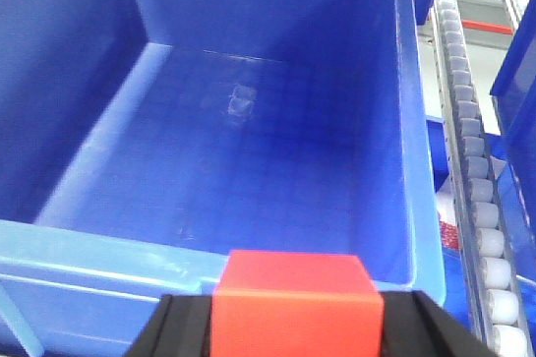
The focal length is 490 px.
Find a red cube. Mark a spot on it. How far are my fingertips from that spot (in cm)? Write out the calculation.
Where the fingertips would meet: at (289, 315), depth: about 12.0 cm
Red cube: at (295, 352), depth: about 9.2 cm
Forward = object depth - fingertip depth = 9.2 - 12.0 = -2.8 cm
Right of the fingertips: about 0.1 cm
Down from the fingertips: about 0.0 cm
Total distance = sqrt(forward^2 + right^2 + down^2) = sqrt((-2.8)^2 + 0.1^2 + 0.0^2) = 2.8 cm
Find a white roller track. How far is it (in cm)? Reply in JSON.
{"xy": [477, 201], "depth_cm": 54.4}
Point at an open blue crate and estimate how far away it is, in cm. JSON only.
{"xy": [93, 253], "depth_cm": 23.6}
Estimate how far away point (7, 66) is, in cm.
41.7
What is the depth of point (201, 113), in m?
0.58
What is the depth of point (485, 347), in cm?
9.1
